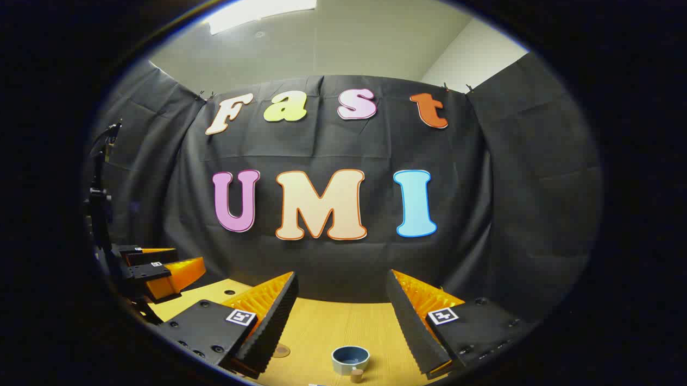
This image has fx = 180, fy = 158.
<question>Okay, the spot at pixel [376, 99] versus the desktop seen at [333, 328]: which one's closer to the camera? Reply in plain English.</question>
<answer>The desktop seen at [333, 328] is nearer the lens.</answer>
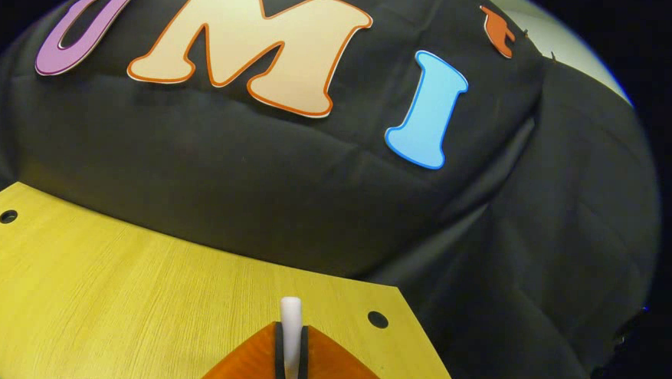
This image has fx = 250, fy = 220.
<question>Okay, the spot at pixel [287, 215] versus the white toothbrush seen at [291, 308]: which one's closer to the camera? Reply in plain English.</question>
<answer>The white toothbrush seen at [291, 308] is nearer the lens.</answer>
